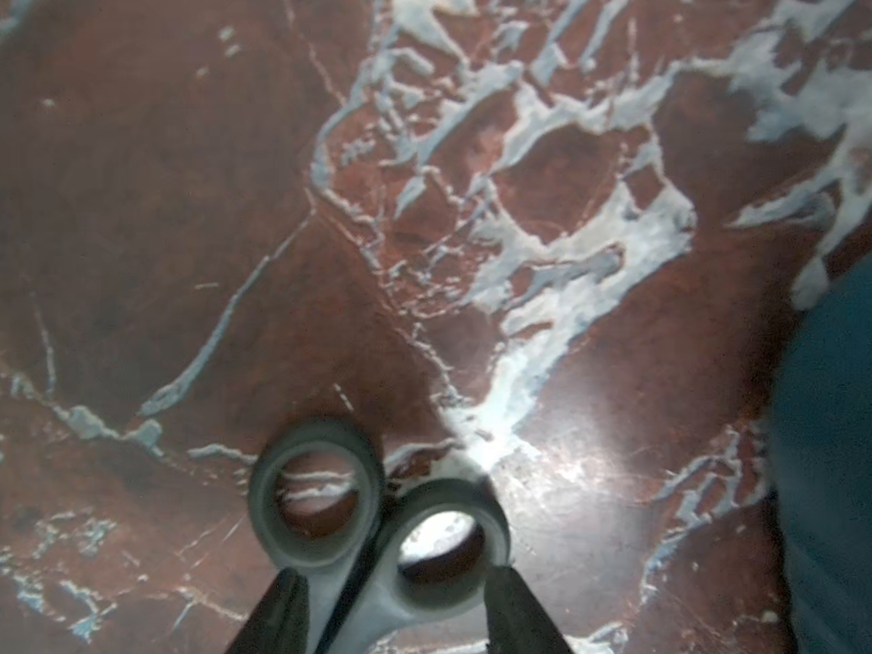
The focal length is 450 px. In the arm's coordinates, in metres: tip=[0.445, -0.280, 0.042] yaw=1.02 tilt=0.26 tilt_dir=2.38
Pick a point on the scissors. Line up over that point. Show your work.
Scissors: at (363, 599)
Going straight down, the gripper lands at: (393, 537)
Error right in the image: about -0.008 m
Error up in the image: about -0.016 m
Image right, in the arm's axes = (cos(yaw), sin(yaw)) = (cos(1.02), sin(1.02)) = (0.523, 0.852)
Image up, in the arm's axes = (-sin(yaw), cos(yaw)) = (-0.852, 0.523)
Move = error right * image right + error up * image up = -0.008 * (0.523, 0.852) + (-0.016) * (-0.852, 0.523) = (0.009, -0.015) m
New position = tip + move = (0.445, -0.280) + (0.009, -0.015) = (0.454, -0.295) m
Length of the move = sqrt(0.009^2 + (-0.015)^2) = 0.017 m
Lined up before moving (within 0.02 m)? 0.017 < 0.02, so yes
